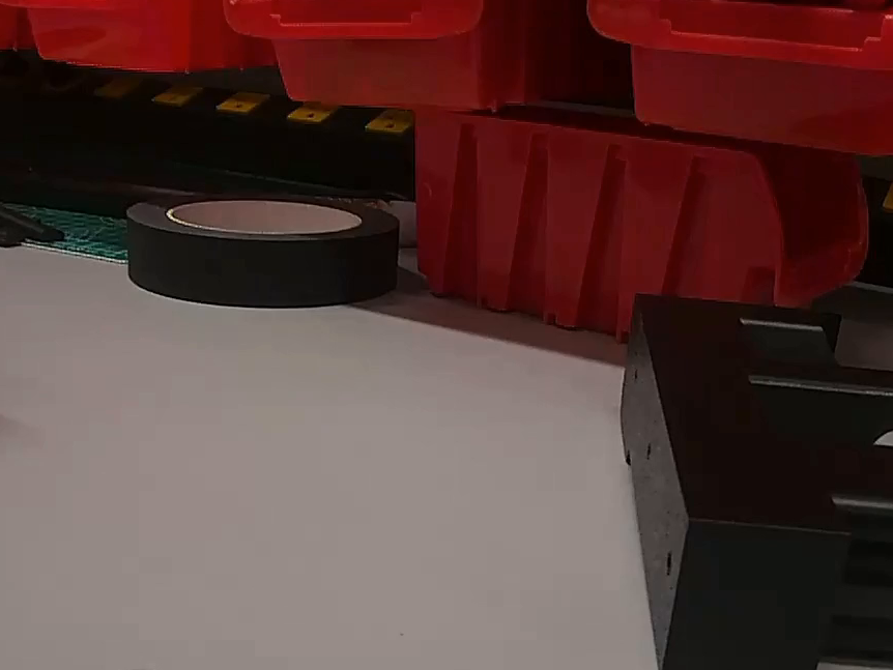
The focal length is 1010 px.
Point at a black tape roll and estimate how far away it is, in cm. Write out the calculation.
Location: (211, 250)
Edge pixels: (127, 250), (398, 254)
Size in the image = sqrt((398 - 127)**2 + (254 - 250)**2) = 271 px
Actual size ~ 10.5 cm
Depth = focal length * actual size / size in the image = 1010 * 10.5 / 271 = 39.1 cm
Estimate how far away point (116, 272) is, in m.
0.411
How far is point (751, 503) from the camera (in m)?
0.164
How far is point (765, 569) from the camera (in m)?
0.160
